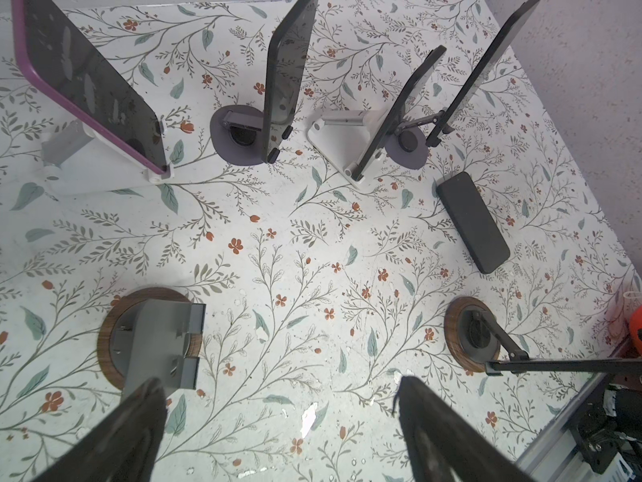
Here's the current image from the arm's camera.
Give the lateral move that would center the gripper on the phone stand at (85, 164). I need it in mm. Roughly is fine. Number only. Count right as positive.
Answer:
-199
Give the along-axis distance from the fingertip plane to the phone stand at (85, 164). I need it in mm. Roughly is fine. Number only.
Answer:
217
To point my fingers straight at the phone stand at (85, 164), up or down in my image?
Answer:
up
